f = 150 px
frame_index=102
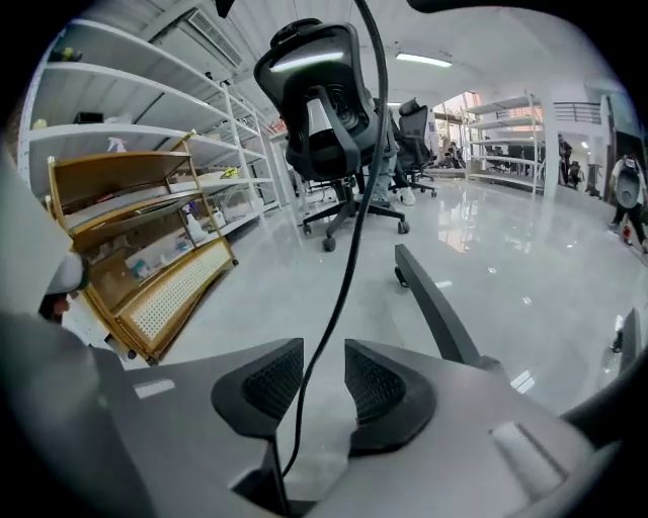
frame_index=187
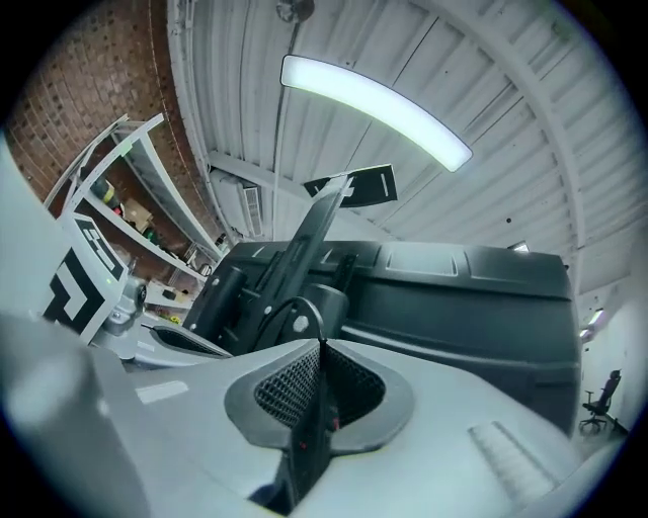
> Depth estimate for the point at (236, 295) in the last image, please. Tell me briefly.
Around 26.4 cm.
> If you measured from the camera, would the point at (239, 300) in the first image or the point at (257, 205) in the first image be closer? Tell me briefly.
The closer one is the point at (239, 300) in the first image.
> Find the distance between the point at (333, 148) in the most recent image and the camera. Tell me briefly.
It's about 123.9 cm away.
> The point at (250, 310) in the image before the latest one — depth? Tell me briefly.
Roughly 47.0 cm from the viewpoint.
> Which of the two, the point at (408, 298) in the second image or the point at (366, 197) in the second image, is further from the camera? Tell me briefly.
The point at (366, 197) in the second image is deeper.
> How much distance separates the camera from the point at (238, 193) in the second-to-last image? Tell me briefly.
233.3 cm.
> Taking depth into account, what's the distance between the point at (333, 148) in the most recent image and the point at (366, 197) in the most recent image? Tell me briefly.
Roughly 121.7 cm in a straight line.
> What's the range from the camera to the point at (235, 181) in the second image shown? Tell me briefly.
It's about 169.8 cm away.
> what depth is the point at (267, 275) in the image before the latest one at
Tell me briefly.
Approximately 65.2 cm.
